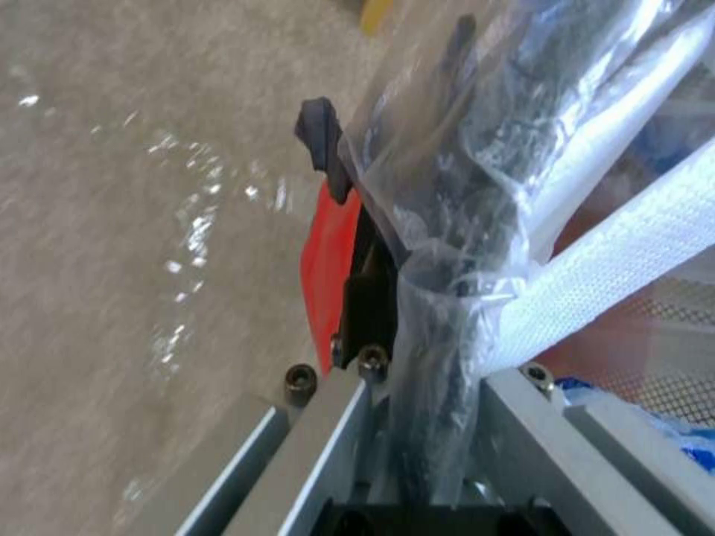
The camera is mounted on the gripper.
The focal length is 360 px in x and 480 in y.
Relative to the camera, the spot at (210, 78) sits at a depth of 44.1 centimetres.
The estimated depth of the spot at (194, 307) from the camera is 43.3 centimetres.
The distance separating the spot at (210, 449) and the spot at (337, 83) is roughly 50.8 centimetres.
